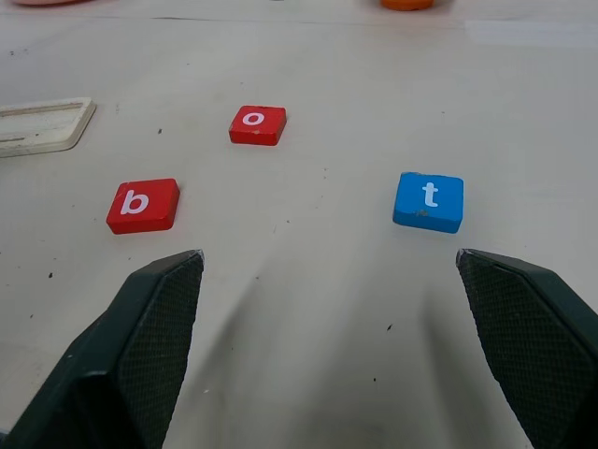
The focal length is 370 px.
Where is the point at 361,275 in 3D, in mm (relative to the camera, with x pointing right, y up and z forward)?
(29, -22, 159)

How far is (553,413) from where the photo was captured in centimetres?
6.5

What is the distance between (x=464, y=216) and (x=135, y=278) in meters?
0.152

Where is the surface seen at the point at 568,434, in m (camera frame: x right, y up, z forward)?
(0.047, -0.036, 0.062)

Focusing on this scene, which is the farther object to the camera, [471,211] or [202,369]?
[471,211]

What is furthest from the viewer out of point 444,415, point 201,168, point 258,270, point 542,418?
point 201,168

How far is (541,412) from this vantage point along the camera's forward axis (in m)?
0.068

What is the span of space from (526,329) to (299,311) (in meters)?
0.090

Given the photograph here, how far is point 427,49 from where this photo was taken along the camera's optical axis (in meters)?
0.304

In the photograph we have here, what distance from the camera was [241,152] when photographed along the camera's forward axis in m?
0.226

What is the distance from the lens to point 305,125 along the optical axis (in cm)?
23.9

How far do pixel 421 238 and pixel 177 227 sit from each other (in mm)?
119

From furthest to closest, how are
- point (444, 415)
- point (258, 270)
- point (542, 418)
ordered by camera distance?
point (258, 270) > point (444, 415) > point (542, 418)

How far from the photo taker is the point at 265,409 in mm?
126

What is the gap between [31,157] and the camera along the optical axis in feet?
0.788

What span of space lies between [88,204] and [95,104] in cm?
11.8

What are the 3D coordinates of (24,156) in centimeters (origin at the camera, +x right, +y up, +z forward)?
(-17.9, 4.5, 24.2)

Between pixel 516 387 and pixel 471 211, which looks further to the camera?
pixel 471 211

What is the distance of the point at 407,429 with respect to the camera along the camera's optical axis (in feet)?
0.383

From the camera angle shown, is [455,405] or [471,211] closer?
[455,405]

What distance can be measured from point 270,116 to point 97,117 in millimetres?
133

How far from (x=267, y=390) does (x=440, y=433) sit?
58mm

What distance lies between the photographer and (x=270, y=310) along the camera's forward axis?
0.496ft
